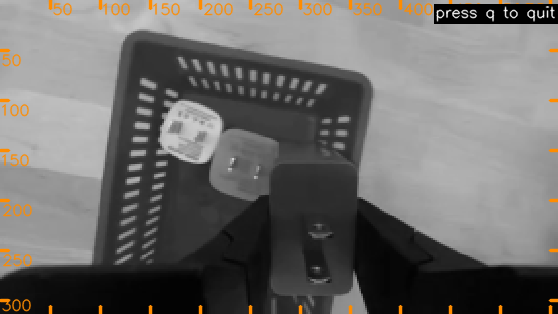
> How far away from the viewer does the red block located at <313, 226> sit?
82 millimetres
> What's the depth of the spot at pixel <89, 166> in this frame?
176 millimetres
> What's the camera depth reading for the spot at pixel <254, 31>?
177 millimetres
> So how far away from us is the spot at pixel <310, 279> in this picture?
83 millimetres
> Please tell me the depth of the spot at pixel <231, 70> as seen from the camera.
136 millimetres
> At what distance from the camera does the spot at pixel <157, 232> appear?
178 millimetres
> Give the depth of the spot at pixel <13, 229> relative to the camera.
176 millimetres
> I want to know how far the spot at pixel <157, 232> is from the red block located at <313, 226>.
132 millimetres
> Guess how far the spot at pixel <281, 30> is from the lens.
178 millimetres
